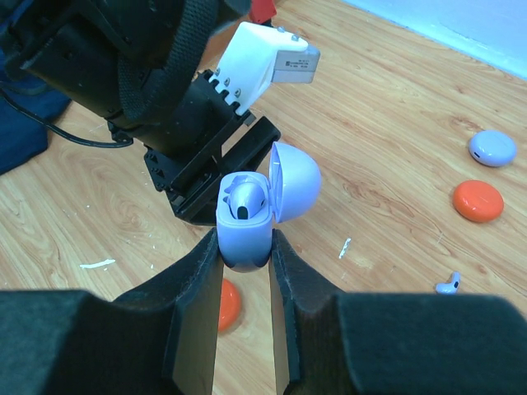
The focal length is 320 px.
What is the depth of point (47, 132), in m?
0.406
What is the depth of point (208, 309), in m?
0.101
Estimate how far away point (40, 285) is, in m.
0.306
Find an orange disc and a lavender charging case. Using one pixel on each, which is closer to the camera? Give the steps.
Orange disc: at (478, 201), depth ≈ 33.6 cm
Lavender charging case: at (291, 188), depth ≈ 10.7 cm
Comparison: 10.7 < 33.6
Closer: lavender charging case
